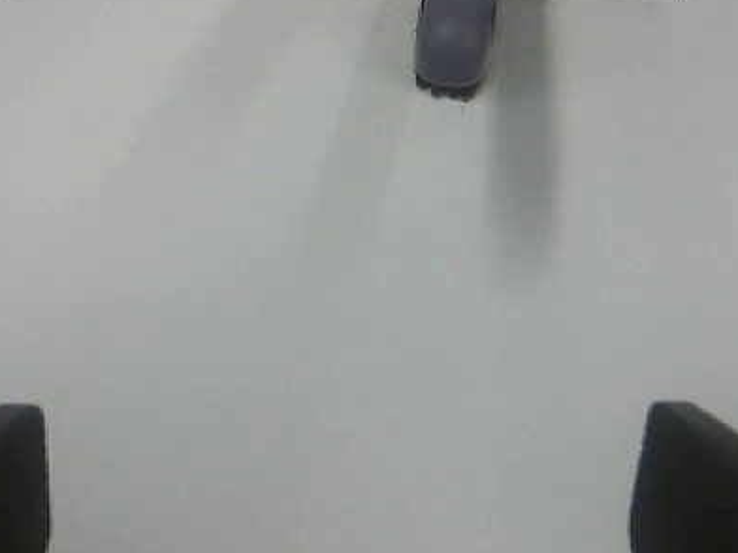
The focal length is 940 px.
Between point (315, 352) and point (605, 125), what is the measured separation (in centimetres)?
19.9

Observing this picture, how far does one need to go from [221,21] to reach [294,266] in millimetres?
183

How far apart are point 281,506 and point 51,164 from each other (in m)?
0.215

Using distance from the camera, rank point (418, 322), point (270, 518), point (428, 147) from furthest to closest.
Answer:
point (428, 147) → point (418, 322) → point (270, 518)

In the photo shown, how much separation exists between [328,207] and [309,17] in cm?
14.5

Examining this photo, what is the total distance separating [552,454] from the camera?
37.3cm

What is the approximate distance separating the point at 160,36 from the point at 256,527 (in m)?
0.293

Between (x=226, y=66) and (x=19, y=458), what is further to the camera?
(x=226, y=66)

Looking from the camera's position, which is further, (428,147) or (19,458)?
(428,147)

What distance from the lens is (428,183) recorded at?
457mm

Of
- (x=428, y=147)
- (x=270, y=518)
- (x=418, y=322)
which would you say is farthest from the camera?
(x=428, y=147)

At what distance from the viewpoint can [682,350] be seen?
0.402m

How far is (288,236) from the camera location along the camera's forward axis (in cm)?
43.6

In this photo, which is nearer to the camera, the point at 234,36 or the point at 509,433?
the point at 509,433

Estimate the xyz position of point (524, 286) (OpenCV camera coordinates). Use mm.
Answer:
(69, 4, 421)

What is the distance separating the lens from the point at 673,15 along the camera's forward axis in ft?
1.754

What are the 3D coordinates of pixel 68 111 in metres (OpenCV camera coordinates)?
(-0.157, -0.086, 0.485)

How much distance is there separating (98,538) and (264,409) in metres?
0.078

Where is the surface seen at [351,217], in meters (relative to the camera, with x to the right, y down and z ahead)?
(-0.008, -0.028, 0.443)

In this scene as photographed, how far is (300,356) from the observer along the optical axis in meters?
0.398

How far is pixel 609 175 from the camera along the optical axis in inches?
18.16

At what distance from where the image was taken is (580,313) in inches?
16.22

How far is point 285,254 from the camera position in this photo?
430mm
